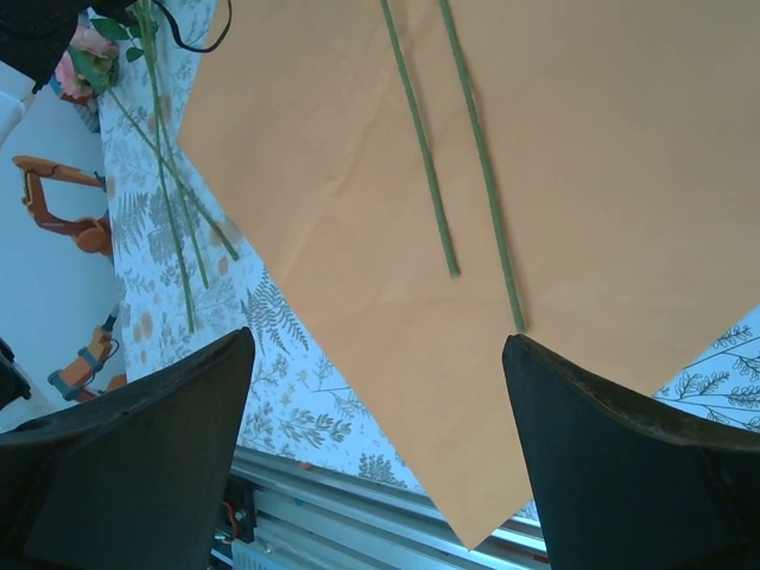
### Relative to the paper at (619,106), is steering to the left a move toward or away from it?
Away from

### If someone wants the gripper to touch the green stem at (494,201), which way, right or left, should they move it in the camera's view?
Right

### After a pan to centre the paper at (619,106) that goes twice as far as needed, on which side of centre does the paper at (619,106) end up, left or right?
Left

